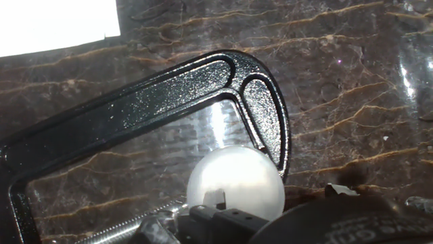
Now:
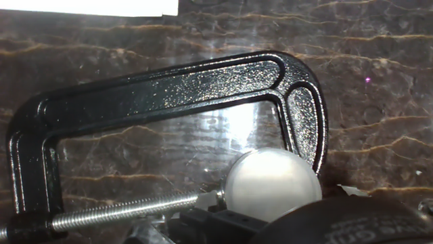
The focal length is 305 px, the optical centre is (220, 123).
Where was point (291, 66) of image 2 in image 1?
[240, 61]
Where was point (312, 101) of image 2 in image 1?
[267, 91]
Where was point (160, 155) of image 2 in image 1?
[130, 176]
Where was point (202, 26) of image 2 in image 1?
[147, 40]
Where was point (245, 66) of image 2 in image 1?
[196, 71]
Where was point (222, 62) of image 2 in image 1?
[172, 71]
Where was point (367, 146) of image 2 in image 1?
[330, 123]
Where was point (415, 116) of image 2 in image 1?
[370, 84]
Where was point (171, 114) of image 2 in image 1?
[132, 133]
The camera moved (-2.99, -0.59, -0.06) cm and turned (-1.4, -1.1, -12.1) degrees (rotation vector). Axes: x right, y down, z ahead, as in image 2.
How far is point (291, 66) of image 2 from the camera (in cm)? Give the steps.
Match in image 1: (240, 61)
Lens distortion: small
Without the rotation = (240, 61) rotated by (1.4, 1.1, 12.1) degrees = (259, 59)
Shift in x = 259 - 291 = -32 px
Pixels from centre = 259 - 220 = 39 px
Depth = (focal length * move right - pixels from centre * move ahead) / shift = (305 * (-2.99) - 39 * (-0.06)) / (-32) = (-911.95 - (-2.34)) / (-32) = -909.61 / (-32) = 28.4 cm
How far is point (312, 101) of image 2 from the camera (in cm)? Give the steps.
Match in image 1: (267, 91)
Lens distortion: small
Without the rotation = (267, 91) rotated by (1.4, 1.1, 12.1) degrees = (280, 95)
Shift in x = 280 - 312 = -32 px
Pixels from centre = 280 - 220 = 60 px
Depth = (focal length * move right - pixels from centre * move ahead) / shift = (305 * (-2.99) - 60 * (-0.06)) / (-32) = (-911.95 - (-3.6)) / (-32) = -908.35 / (-32) = 28.4 cm
